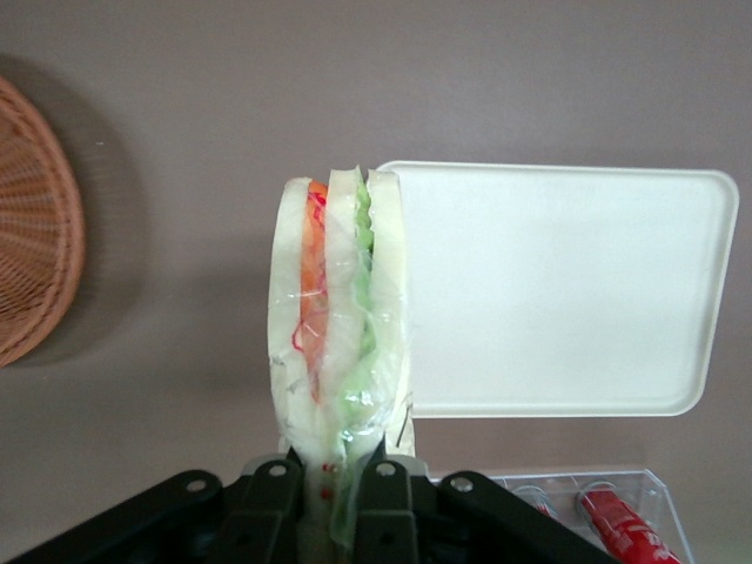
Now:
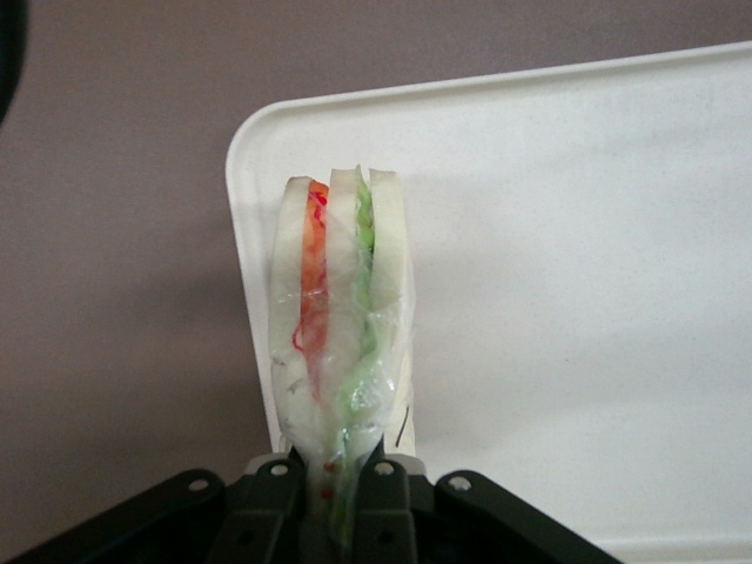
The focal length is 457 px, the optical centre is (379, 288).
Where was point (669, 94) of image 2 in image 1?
[576, 184]
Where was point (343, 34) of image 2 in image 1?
[432, 131]
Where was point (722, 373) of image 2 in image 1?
[587, 320]
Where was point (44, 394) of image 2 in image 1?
[228, 298]
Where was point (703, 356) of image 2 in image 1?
[579, 311]
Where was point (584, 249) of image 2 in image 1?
[531, 251]
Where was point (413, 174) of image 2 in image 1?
[456, 204]
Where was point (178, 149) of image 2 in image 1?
hidden
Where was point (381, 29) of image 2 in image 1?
[451, 132]
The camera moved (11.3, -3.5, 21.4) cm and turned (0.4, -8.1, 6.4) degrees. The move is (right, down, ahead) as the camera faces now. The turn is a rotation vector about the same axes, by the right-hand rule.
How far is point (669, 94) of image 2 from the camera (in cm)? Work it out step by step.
Same point in image 1: (576, 184)
Lens distortion: small
Without the rotation = (576, 184) rotated by (-0.4, 8.1, -6.4) degrees = (643, 153)
Disparity in y = 153 − 94 = 59 px
Pixels from centre = 153 − 288 = -135 px
Depth = (focal length × move down − pixels from centre × move ahead) ÷ disparity = (457 × (-3.5) − (-135) × 21.4) ÷ 59 = (-1599.5 − (-2889)) ÷ 59 = 1289.5 ÷ 59 = 21.9 cm
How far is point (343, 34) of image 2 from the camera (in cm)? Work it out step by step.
Same point in image 1: (432, 131)
Lens distortion: small
Without the rotation = (432, 131) rotated by (-0.4, 8.1, -6.4) degrees = (480, 122)
Disparity in x = 480 − 343 = 137 px
Pixels from centre = 480 − 379 = 101 px
Depth = (focal length × move right − pixels from centre × move ahead) ÷ disparity = (457 × 11.3 − 101 × 21.4) ÷ 137 = (5164.1 − 2161.4) ÷ 137 = 3002.7 ÷ 137 = 21.9 cm
